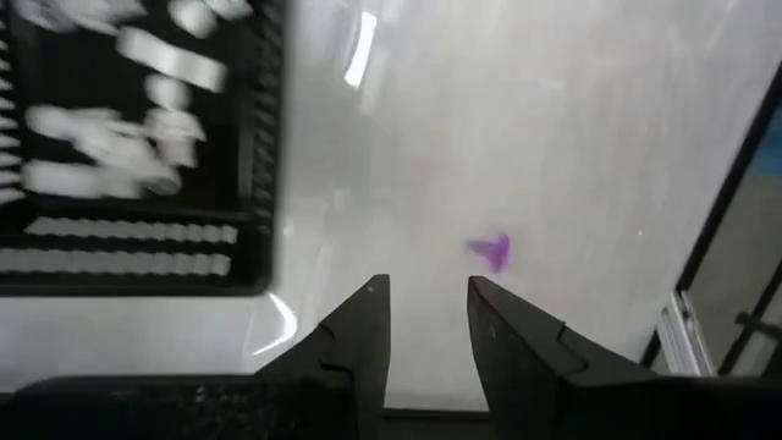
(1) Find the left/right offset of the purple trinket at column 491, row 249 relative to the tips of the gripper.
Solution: right by 2 inches
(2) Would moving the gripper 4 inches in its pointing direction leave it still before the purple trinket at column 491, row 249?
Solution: yes
